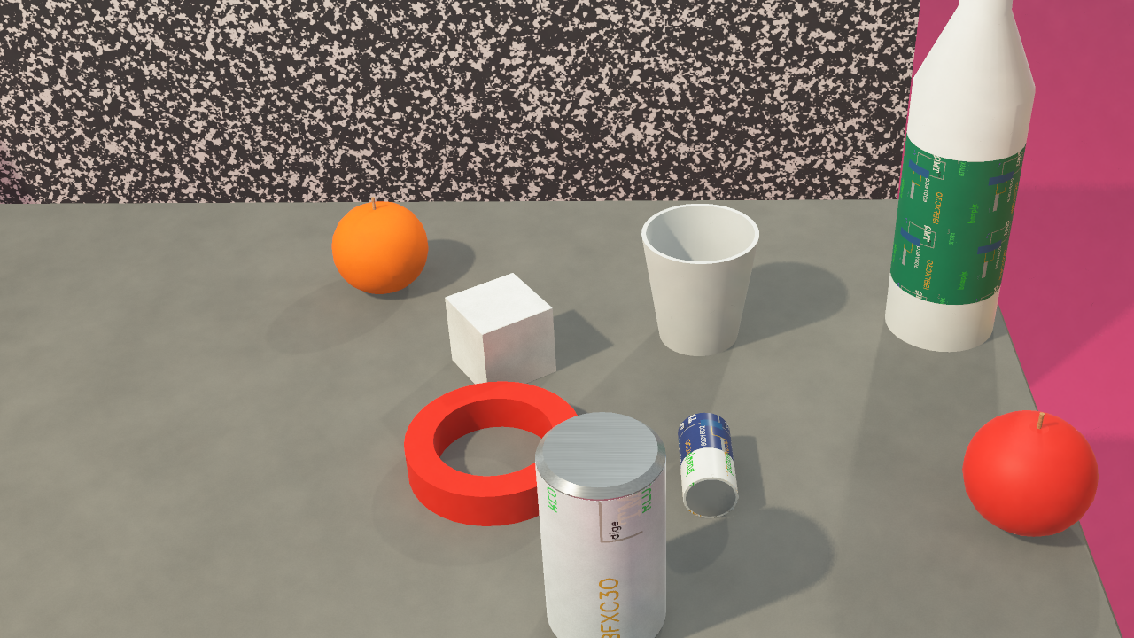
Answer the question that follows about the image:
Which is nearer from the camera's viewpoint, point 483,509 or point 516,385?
point 483,509

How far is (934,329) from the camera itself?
2.908 feet

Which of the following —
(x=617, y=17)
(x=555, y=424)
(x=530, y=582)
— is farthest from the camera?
(x=617, y=17)

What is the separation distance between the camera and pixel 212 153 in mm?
1453

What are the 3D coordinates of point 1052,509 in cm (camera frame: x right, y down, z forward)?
(27.0, 10.6, 70.6)

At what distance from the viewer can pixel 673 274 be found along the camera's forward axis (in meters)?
0.86

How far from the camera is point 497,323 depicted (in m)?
0.85

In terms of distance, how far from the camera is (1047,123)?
2.63 metres

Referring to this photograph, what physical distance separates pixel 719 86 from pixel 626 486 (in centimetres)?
82.7

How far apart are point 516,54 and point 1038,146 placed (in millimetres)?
1559

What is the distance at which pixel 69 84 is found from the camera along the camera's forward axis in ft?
4.64

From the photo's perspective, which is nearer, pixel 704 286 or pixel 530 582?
pixel 530 582

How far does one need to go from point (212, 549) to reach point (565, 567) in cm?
24.2

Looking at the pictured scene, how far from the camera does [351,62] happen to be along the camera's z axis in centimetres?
137.6

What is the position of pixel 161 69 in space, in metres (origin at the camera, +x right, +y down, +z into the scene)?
(-0.445, -0.274, 1.397)

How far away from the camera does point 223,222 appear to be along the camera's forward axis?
1.09 meters

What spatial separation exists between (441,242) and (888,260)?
0.36 metres
